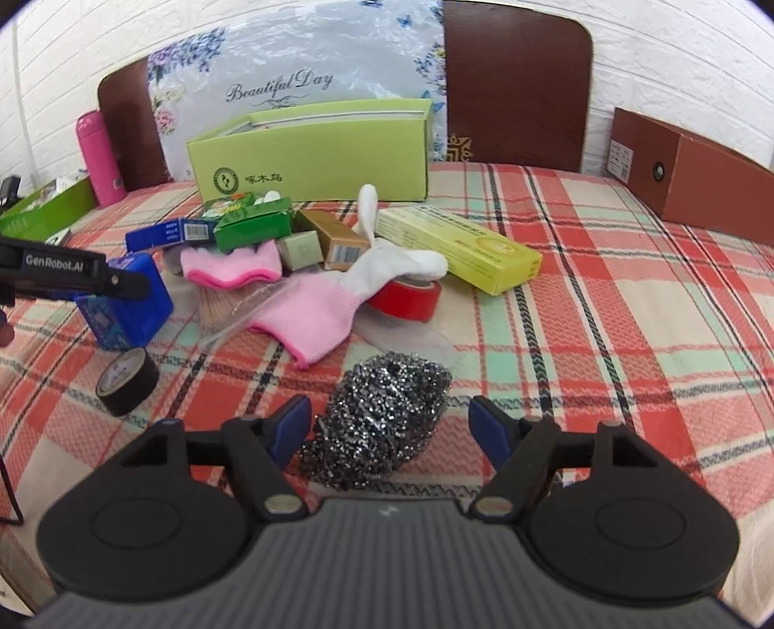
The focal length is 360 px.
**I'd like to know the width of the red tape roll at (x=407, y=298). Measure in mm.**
23 millimeters

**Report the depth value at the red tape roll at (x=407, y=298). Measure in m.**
0.207 meters

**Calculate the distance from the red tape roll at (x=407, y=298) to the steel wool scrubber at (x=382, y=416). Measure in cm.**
9.3 centimeters

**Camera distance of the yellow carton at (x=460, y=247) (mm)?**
232 millimeters

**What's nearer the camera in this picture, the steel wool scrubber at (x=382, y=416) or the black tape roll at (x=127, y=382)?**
the steel wool scrubber

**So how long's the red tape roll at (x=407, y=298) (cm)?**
4.1 centimeters

